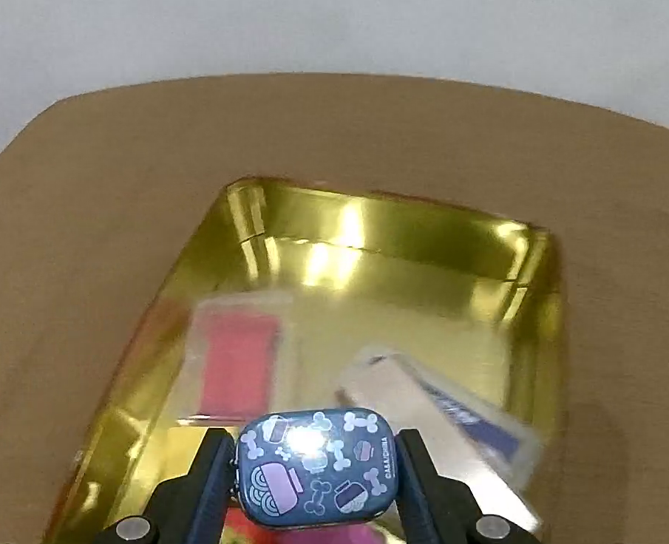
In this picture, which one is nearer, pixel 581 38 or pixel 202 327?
pixel 202 327

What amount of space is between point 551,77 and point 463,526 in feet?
1.490

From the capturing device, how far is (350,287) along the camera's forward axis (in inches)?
10.91

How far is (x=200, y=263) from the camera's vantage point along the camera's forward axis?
0.781 feet

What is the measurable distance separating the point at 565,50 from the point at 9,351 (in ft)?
1.772

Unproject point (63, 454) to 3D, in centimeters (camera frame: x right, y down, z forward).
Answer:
(-15.4, 10.0, 21.3)

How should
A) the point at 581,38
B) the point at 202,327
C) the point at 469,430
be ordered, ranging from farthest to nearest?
the point at 581,38 > the point at 202,327 > the point at 469,430

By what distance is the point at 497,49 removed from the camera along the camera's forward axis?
39.5 cm

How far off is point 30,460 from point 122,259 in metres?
0.156

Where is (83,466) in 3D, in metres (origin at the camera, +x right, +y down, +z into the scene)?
(-0.101, 0.076, 0.153)

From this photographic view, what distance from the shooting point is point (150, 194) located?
35.5 centimetres

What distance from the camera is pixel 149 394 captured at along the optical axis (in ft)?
0.663

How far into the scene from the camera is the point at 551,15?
0.351 meters

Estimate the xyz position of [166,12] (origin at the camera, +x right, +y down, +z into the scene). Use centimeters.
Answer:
(-17.5, -28.5, 41.6)

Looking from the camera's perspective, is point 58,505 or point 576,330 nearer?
point 58,505

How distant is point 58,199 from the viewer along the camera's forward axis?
1.202 ft

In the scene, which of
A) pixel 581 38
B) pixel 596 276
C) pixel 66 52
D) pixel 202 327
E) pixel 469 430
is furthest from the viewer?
pixel 66 52

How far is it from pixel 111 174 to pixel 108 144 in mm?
59

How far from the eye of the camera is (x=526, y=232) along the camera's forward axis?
234 mm

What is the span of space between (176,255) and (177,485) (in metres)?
0.245

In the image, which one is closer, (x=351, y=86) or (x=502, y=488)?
(x=502, y=488)

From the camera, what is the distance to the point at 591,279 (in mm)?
284

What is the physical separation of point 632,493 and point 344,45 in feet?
1.462
